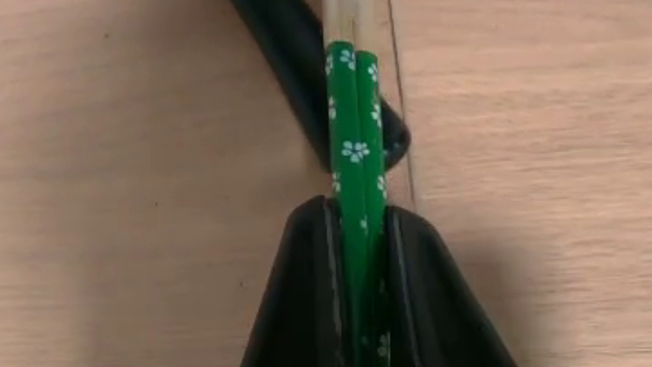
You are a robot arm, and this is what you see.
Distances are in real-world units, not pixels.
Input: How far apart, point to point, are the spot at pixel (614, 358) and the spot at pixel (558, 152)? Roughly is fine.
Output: 6 cm
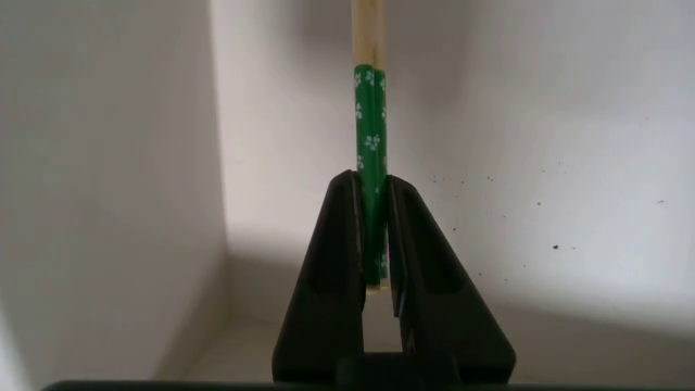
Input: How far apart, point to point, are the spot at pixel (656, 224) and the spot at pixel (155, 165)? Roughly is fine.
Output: 27 cm
